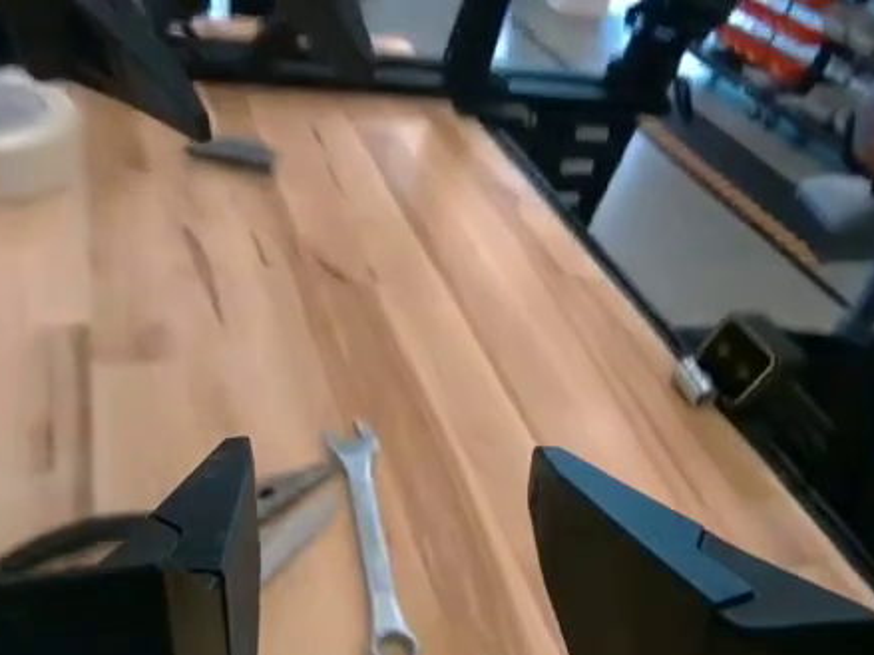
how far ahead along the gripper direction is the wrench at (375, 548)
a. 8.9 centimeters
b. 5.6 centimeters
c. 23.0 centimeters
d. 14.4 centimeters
d.

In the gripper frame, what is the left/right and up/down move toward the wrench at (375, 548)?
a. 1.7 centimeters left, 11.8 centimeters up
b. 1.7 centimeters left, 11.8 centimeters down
b.

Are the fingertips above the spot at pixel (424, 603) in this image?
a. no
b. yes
b.

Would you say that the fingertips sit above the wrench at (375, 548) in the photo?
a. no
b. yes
b.

